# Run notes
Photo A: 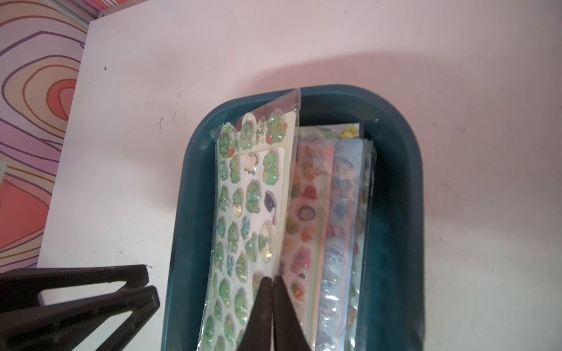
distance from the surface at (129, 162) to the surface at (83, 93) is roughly 9.2 inches
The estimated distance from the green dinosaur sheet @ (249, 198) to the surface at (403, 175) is 3.7 inches.
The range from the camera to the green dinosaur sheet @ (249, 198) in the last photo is 5.5 inches.
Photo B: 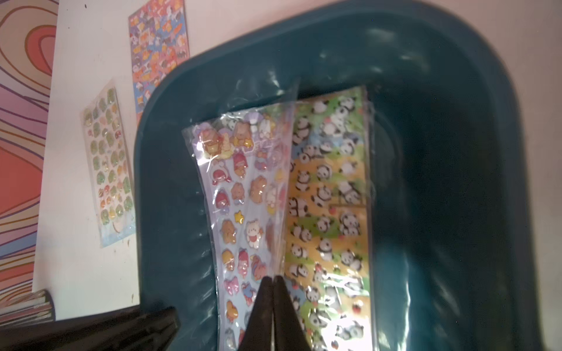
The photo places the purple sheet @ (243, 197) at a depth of 5.7 inches.
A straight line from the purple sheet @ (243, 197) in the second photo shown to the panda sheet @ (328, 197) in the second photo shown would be 2.4 inches long.
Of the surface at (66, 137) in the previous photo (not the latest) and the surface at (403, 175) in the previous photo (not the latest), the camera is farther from the surface at (66, 137) in the previous photo (not the latest).
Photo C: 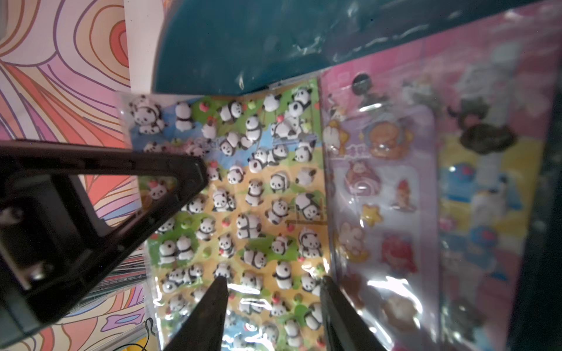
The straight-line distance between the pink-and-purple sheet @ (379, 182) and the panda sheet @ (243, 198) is 2.7 inches.
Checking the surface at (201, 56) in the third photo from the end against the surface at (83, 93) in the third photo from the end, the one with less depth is the surface at (201, 56) in the third photo from the end.
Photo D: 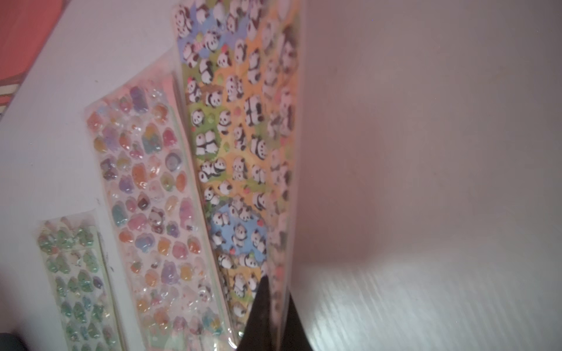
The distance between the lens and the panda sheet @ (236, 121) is 4.3 inches.
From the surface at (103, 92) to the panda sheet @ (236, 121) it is 4.7 inches.
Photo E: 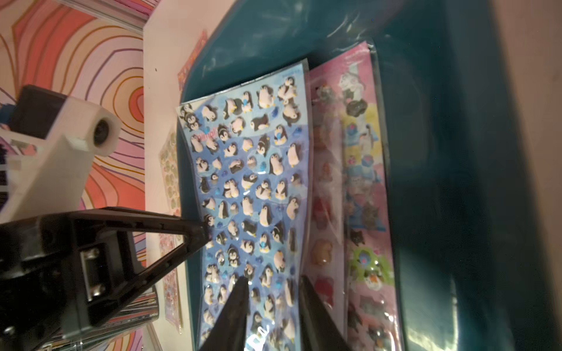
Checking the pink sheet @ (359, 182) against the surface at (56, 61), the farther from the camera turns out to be the surface at (56, 61).
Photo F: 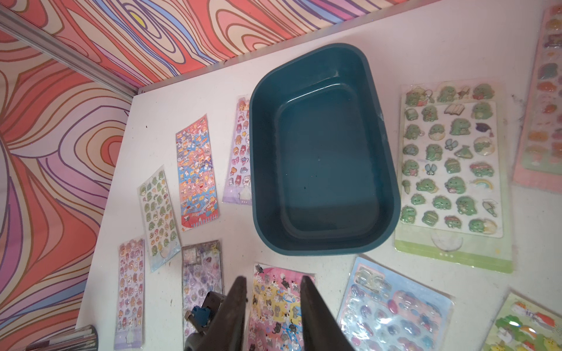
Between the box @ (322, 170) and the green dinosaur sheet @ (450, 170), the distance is 5.9 inches.
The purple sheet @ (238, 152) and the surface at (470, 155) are 13.1 inches apart.
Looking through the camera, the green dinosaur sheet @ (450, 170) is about 9.1 inches away.
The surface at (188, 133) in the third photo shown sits 4.3 inches from the camera.
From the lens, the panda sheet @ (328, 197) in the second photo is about 4.7 inches away.
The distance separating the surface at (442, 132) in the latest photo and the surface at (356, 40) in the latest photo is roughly 7.5 inches.
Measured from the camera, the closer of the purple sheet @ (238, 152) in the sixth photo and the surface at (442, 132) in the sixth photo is the surface at (442, 132) in the sixth photo.
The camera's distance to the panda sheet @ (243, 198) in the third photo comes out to 4.4 inches.
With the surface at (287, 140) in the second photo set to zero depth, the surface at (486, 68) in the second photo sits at -2.6 inches.
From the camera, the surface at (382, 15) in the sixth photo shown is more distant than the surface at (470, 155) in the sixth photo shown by 3.9 inches.
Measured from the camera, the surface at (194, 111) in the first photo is 10.4 inches away.
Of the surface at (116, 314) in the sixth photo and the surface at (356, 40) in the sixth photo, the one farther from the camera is the surface at (116, 314) in the sixth photo.
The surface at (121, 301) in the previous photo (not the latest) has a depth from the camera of 5.1 inches.
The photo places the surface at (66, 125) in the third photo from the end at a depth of 6.7 inches.
